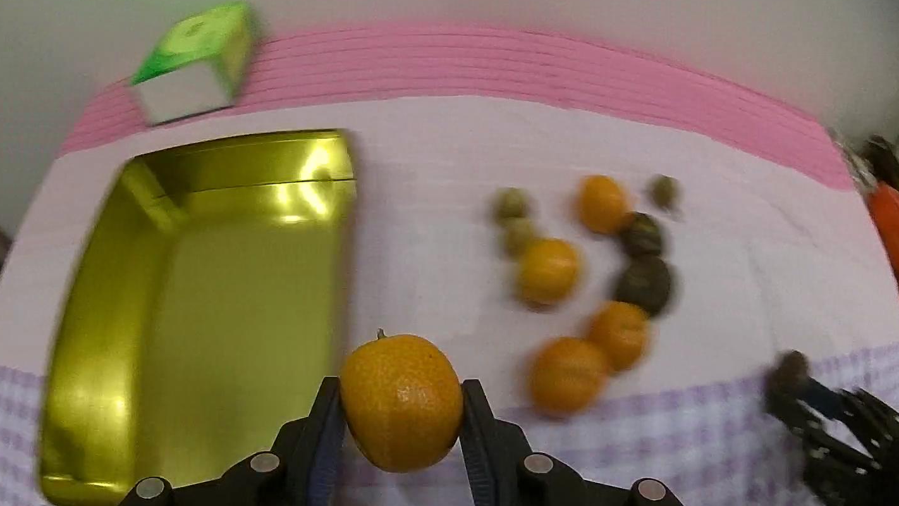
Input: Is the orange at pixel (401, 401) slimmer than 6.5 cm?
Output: yep
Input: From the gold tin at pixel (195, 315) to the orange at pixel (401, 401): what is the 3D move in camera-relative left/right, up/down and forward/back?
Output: 12.9 cm to the right, 1.2 cm down and 12.2 cm back
